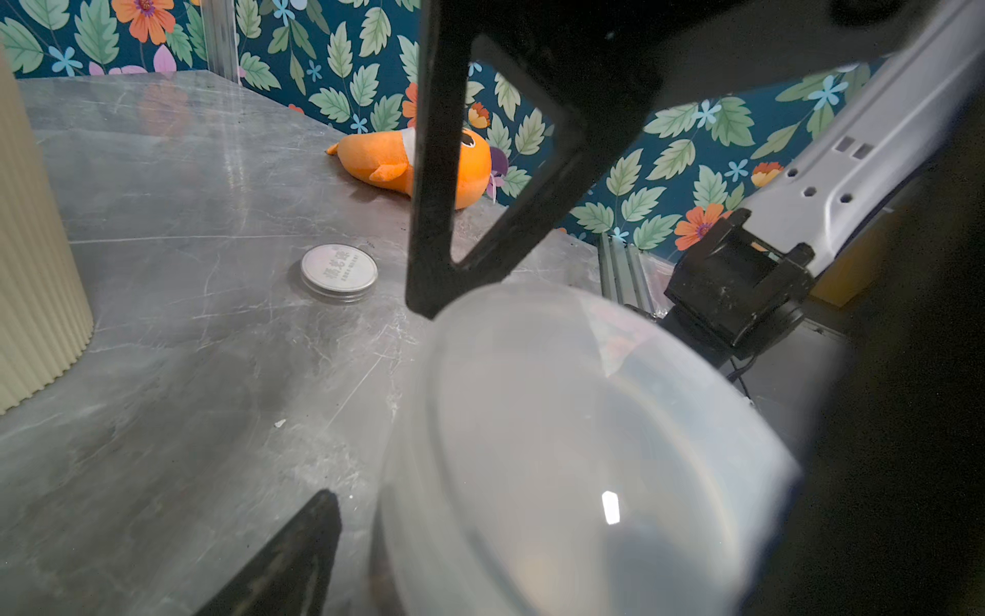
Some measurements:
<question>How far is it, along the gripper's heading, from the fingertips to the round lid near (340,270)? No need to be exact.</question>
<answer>About 23 centimeters, forward only.</answer>
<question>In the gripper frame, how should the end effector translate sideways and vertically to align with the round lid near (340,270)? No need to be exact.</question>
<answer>Go 12 centimeters left and 2 centimeters down.</answer>
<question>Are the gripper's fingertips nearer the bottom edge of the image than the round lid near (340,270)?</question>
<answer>Yes.</answer>
